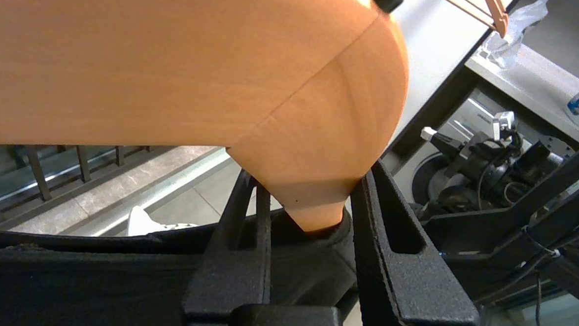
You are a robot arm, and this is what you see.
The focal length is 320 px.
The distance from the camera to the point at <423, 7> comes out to 4.2 feet.
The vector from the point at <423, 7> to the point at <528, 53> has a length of 2.8 feet.
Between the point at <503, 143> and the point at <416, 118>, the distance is 3.4 feet.
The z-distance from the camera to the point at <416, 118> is 5.0 feet.
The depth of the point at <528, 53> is 5.6 feet.
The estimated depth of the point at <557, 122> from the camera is 4.3 feet.
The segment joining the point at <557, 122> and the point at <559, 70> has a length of 2.0 feet.
